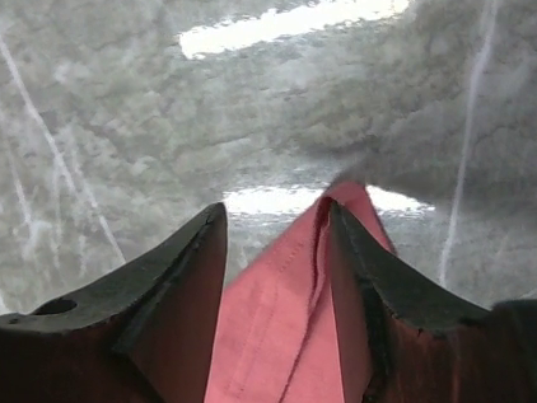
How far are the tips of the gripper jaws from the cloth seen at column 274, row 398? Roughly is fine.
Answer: about 11 cm
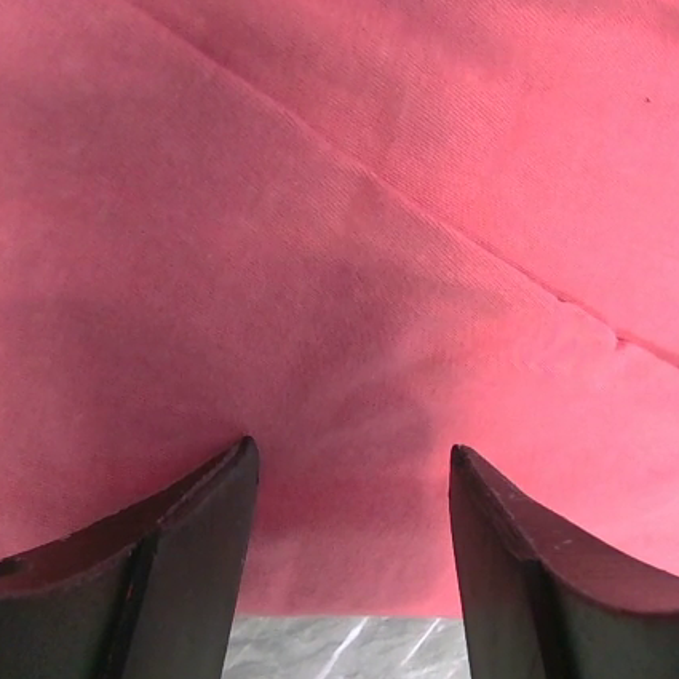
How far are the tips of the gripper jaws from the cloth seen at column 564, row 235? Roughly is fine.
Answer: about 8 cm
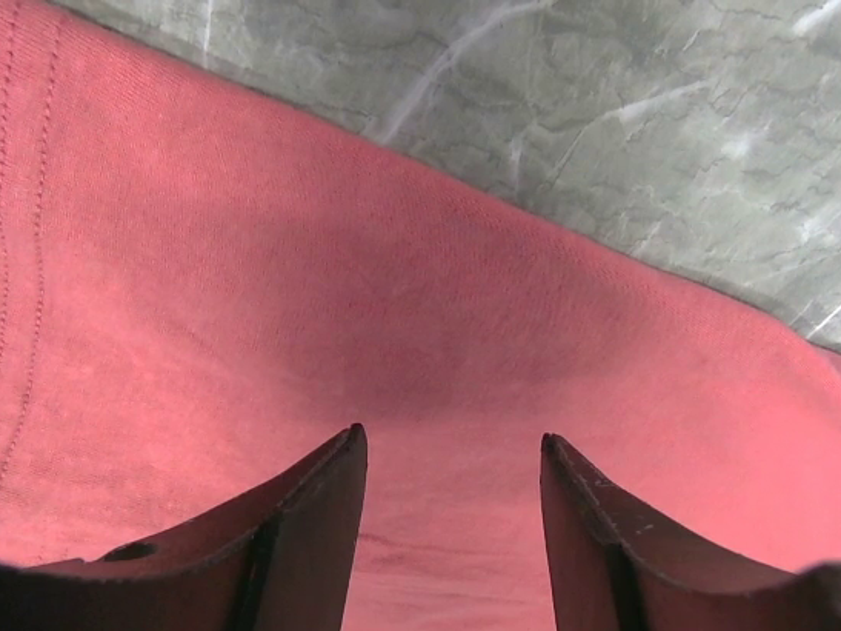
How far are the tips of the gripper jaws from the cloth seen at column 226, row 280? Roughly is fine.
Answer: about 7 cm
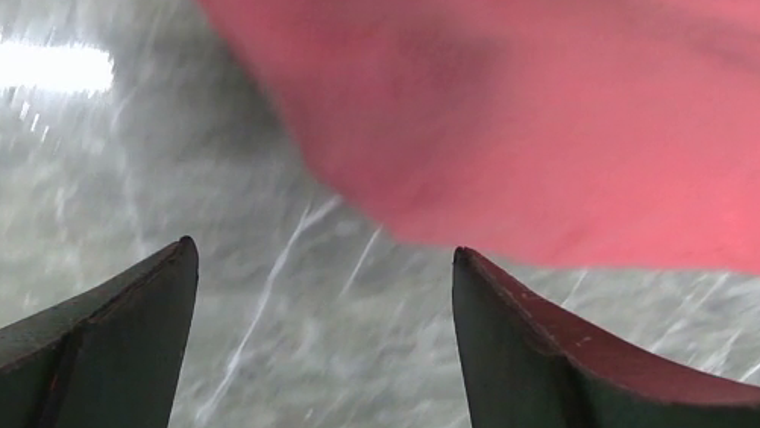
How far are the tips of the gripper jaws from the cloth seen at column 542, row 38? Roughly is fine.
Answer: about 11 cm
